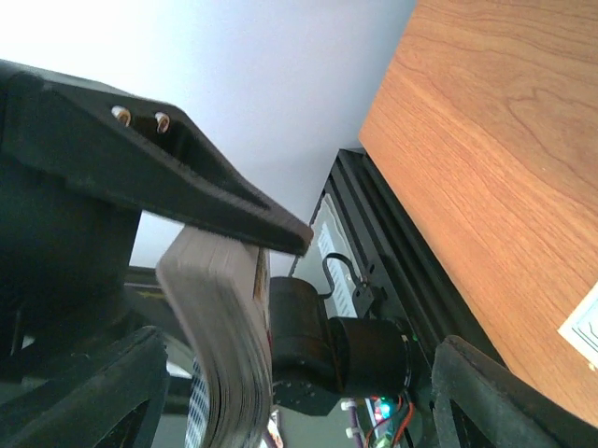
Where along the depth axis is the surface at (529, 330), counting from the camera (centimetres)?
20.4
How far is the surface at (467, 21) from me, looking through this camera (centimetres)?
29.3
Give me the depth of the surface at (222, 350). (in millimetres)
79
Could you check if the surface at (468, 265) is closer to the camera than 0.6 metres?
yes
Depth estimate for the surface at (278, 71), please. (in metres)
0.444
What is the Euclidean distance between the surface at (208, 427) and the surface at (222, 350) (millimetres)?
19
